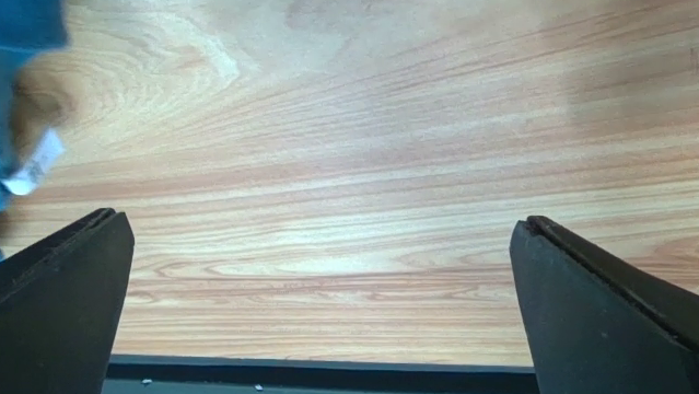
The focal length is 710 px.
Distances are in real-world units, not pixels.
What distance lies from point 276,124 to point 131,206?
78 mm

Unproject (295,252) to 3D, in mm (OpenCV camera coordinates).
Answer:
(-18, 18, 240)

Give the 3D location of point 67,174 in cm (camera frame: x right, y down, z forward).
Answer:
(-9.4, -0.8, 23.0)

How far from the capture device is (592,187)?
0.18 metres

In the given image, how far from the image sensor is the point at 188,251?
0.26m

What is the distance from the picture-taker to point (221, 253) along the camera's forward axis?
0.25 m

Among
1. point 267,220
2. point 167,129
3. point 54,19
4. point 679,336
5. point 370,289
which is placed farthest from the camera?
point 370,289

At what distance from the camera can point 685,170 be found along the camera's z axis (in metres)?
0.17

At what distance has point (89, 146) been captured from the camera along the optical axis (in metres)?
0.21

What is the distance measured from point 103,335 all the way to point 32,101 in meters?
0.10

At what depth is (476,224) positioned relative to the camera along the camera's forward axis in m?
0.20

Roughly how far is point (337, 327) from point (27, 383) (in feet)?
0.61

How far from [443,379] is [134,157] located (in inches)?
6.41

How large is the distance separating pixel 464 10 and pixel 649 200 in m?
0.07

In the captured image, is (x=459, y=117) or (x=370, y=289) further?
(x=370, y=289)

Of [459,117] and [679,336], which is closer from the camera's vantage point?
[679,336]

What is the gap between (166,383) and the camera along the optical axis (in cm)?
37.7

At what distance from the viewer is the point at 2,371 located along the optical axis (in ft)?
0.31

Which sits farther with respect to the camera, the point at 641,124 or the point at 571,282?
the point at 641,124

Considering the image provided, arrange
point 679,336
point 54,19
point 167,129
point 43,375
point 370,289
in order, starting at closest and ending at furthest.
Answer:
point 679,336 → point 43,375 → point 54,19 → point 167,129 → point 370,289

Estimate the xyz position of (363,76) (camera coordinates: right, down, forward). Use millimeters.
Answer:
(3, -29, 166)

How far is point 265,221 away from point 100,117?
0.06m

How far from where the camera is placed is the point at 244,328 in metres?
0.30
